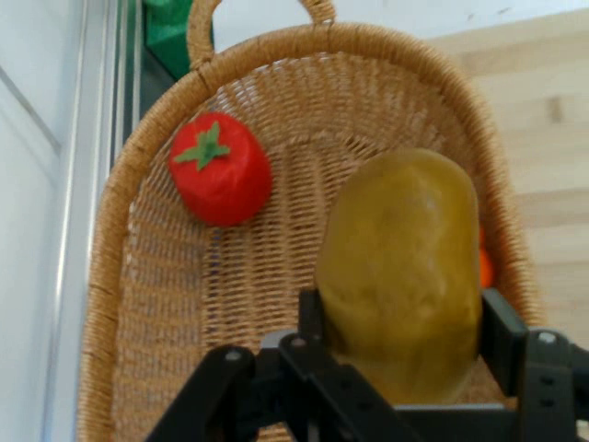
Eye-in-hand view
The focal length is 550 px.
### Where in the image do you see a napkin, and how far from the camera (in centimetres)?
I can't answer that: there isn't a napkin in the photo.

